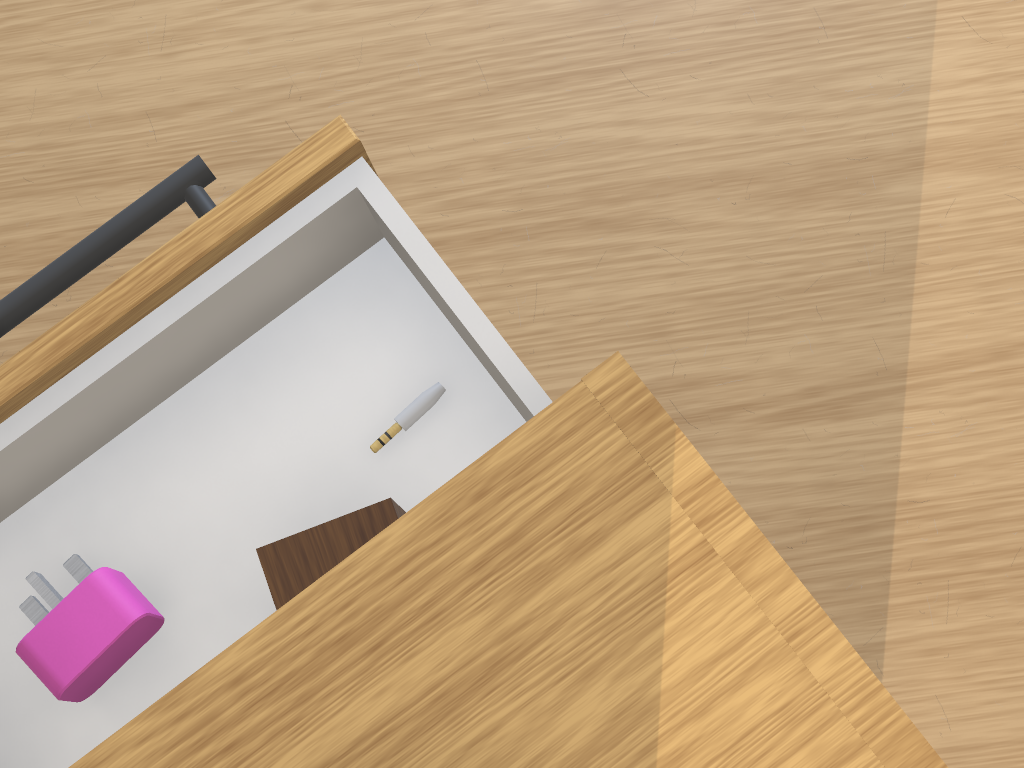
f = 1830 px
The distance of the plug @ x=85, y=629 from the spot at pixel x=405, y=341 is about 0.158 m.
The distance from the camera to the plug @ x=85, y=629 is 0.648 m.
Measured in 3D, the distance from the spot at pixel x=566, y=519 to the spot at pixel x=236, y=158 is 0.524 m.
